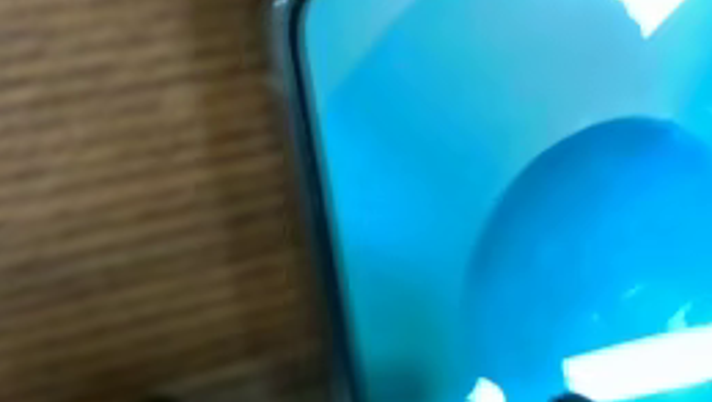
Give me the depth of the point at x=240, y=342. 3.9in.
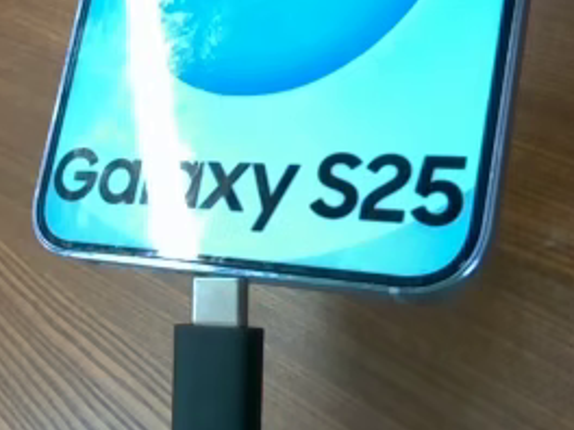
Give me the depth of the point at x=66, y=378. 14.4in.
